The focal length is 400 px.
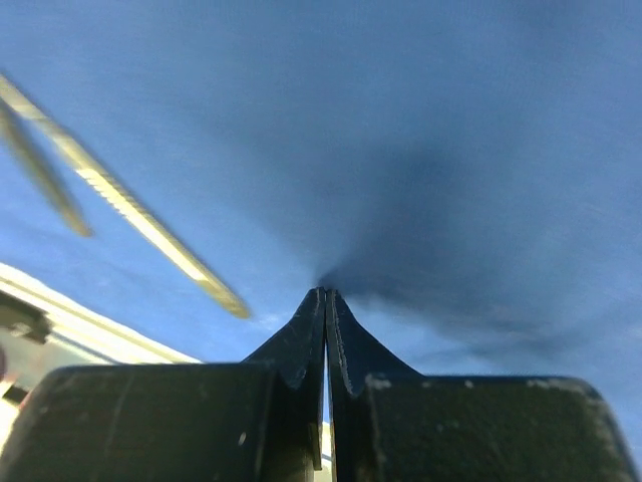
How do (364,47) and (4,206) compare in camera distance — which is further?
(4,206)

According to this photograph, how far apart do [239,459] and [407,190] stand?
0.080 metres

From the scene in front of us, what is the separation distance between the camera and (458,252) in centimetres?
10.9

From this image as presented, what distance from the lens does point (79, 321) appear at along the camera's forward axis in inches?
11.47

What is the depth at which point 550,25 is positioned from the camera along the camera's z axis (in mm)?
64

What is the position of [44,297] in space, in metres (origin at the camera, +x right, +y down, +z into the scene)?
(-0.198, 0.035, 0.271)

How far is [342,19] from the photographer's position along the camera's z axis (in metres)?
0.073

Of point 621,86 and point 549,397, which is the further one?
point 621,86

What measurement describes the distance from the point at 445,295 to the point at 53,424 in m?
0.111

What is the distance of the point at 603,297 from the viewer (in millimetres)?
104

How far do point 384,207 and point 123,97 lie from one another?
0.077m

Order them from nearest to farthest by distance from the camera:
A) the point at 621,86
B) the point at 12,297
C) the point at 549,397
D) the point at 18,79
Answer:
the point at 549,397, the point at 621,86, the point at 18,79, the point at 12,297

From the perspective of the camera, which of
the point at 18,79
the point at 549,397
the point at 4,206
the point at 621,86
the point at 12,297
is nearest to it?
the point at 549,397

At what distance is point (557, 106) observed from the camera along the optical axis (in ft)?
0.239

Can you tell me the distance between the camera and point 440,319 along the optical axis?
0.444 feet

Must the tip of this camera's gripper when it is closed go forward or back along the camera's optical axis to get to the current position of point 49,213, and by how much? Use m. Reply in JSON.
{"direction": "forward", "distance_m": 0.022}

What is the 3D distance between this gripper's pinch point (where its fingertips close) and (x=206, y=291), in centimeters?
6.4

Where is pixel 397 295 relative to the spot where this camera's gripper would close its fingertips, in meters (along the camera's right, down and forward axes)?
(0.025, -0.002, -0.016)

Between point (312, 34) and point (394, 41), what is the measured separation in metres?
0.016

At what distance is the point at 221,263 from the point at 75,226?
7.3 cm

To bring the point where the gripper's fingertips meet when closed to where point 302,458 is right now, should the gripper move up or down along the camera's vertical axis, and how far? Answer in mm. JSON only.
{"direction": "down", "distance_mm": 17}

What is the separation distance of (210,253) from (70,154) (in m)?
0.058

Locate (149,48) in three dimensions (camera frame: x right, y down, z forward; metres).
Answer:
(-0.042, -0.047, 0.092)

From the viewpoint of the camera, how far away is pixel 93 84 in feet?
0.347

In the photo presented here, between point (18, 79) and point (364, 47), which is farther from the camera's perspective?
point (18, 79)

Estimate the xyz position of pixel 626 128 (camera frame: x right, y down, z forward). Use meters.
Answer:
(0.055, -0.022, 0.072)

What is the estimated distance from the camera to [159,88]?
100mm
